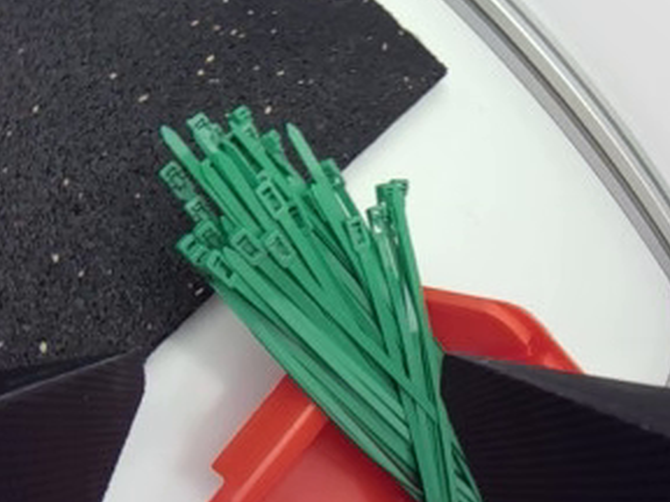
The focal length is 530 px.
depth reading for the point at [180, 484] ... 253 mm
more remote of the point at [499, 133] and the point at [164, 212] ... The point at [499, 133]
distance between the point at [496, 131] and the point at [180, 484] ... 342 mm
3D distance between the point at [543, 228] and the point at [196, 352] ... 280 mm
